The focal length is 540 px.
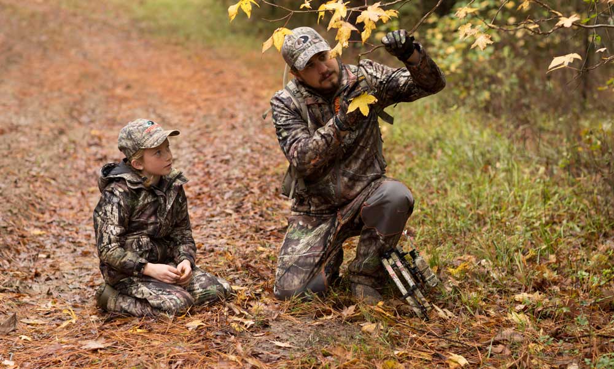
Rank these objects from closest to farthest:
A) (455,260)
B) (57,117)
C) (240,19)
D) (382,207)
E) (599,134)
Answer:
(382,207) < (455,260) < (599,134) < (57,117) < (240,19)

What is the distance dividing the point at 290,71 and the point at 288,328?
6.19ft

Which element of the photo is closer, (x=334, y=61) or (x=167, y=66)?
(x=334, y=61)

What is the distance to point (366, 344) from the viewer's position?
3373mm

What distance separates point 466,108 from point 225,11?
15.4 m

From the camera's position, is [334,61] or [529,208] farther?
[529,208]

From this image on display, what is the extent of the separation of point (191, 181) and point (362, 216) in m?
3.89

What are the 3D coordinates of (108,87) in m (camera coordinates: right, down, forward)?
(-4.67, -2.28, 12.84)

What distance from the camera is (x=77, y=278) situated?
492cm

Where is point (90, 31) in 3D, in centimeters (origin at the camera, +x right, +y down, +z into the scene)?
(-753, -533, 1897)

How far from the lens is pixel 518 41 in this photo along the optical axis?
973 cm

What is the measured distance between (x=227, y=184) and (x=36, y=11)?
691 inches

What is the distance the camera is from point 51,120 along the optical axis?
10094 millimetres

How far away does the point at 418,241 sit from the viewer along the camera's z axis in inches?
198

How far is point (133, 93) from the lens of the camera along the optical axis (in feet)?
40.7

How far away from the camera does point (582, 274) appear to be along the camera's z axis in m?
4.28

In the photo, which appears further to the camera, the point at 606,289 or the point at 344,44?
the point at 606,289

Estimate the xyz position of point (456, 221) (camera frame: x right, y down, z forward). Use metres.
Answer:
(1.46, 0.36, 5.31)

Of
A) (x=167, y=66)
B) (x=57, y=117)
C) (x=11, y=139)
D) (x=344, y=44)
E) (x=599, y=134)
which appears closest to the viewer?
(x=344, y=44)

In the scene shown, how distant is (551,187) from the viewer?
5816 millimetres

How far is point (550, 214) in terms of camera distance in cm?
532

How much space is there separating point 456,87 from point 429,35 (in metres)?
1.07

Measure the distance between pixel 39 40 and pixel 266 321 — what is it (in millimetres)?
16391
